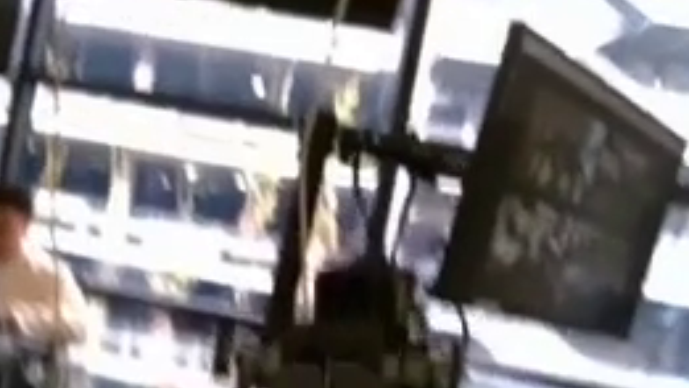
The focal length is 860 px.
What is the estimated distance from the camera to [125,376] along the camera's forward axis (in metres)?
2.88

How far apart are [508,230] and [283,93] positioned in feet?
6.44

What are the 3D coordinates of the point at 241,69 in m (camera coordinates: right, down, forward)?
(-0.366, -0.427, 2.980)

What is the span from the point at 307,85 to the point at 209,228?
59.6 cm

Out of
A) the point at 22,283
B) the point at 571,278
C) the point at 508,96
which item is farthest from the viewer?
the point at 22,283

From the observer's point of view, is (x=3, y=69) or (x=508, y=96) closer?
(x=508, y=96)

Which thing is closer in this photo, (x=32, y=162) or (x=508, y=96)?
(x=508, y=96)

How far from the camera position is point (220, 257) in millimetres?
2934

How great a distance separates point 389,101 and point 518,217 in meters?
1.91

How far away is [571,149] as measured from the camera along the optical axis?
1.17 m

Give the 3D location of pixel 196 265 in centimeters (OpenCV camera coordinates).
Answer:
(-51.9, 24.9, 292.6)

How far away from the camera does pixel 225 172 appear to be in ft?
9.73

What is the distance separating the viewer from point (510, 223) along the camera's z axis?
1.10 m

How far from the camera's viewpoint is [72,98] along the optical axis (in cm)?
295.1

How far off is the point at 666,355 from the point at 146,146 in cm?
195.3

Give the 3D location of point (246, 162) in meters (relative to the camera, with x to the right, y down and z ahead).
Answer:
(-0.348, -0.107, 2.974)

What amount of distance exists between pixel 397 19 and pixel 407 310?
240.9 centimetres

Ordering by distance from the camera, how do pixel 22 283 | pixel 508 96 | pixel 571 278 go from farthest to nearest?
1. pixel 22 283
2. pixel 571 278
3. pixel 508 96

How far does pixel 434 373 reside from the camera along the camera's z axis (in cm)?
62.1

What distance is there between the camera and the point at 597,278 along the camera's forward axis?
1.29 m

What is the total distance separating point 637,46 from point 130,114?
5.653ft

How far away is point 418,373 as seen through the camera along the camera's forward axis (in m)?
0.62
